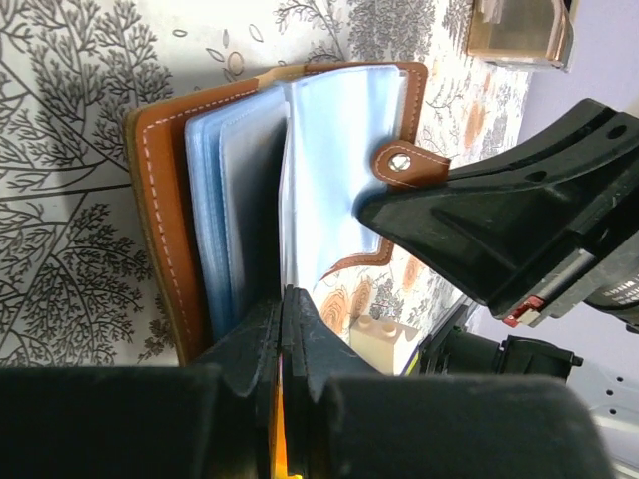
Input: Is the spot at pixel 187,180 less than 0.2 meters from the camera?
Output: yes
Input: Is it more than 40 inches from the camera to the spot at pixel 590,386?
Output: no
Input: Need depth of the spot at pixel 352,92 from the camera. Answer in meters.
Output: 0.172 meters
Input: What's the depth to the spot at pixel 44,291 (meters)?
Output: 0.100 meters
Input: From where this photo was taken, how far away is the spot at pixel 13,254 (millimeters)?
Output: 91 millimeters
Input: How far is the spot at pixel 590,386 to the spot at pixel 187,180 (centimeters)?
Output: 51.6 centimeters
